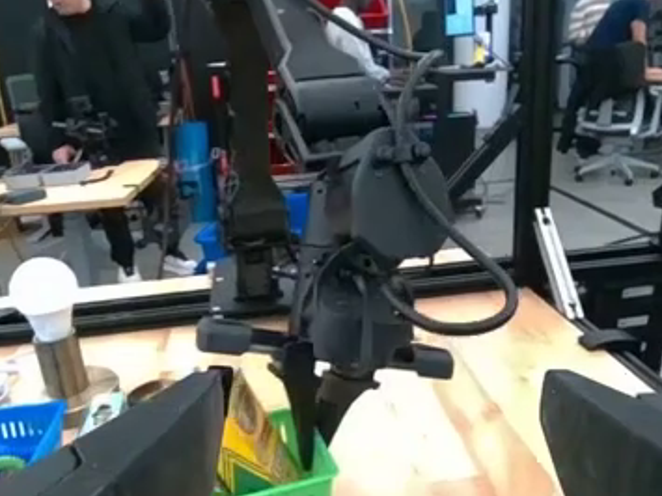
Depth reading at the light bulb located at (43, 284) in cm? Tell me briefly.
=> Close to 54.6 cm.
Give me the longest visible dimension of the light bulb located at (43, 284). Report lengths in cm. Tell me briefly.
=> 7.8 cm, roughly.
